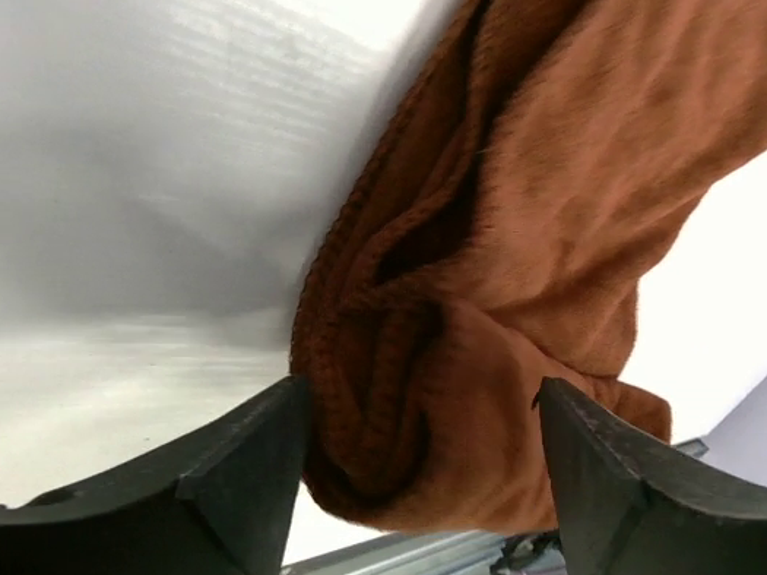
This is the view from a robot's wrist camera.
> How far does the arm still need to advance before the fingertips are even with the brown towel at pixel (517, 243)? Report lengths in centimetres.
4.3 cm.
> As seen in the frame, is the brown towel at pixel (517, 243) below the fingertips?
No.
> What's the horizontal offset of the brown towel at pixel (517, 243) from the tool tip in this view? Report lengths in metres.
Just about 0.027 m right.
